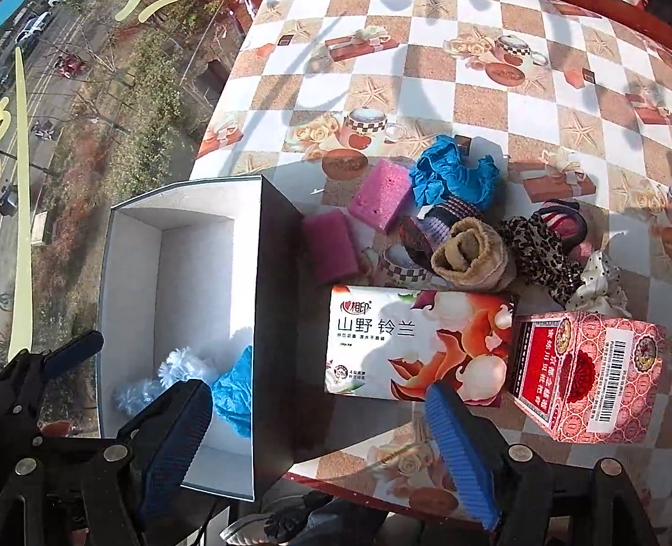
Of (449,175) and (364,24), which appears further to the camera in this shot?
(364,24)

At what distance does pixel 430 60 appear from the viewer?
36.7cm

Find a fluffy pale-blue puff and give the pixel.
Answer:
[165,380]

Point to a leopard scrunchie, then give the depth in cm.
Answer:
(539,247), 25.6 cm

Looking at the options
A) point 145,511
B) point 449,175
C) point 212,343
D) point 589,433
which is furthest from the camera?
point 212,343

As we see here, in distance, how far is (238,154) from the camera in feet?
1.343

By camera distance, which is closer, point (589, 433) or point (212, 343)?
point (589, 433)

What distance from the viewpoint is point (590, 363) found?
15.1cm

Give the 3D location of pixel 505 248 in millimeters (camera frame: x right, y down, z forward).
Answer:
(133, -21, 245)

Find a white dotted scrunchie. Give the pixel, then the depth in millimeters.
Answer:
(597, 280), 223 millimeters

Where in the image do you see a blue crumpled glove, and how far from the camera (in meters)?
[453, 172], 0.276 meters

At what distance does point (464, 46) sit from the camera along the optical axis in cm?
35.8

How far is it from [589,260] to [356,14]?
45.0cm

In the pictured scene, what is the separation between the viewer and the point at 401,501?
0.293 metres

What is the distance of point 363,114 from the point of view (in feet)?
1.236

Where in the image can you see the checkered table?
[481, 81]

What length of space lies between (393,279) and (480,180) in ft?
0.424

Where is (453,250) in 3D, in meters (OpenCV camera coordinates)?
(0.090, -0.018, 0.251)

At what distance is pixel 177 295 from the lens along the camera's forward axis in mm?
394

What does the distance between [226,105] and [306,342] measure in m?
0.348

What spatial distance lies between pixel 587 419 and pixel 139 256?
463mm

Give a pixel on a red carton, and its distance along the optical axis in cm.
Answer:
(586, 374), 15.1 cm

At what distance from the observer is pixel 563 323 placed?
0.180 meters
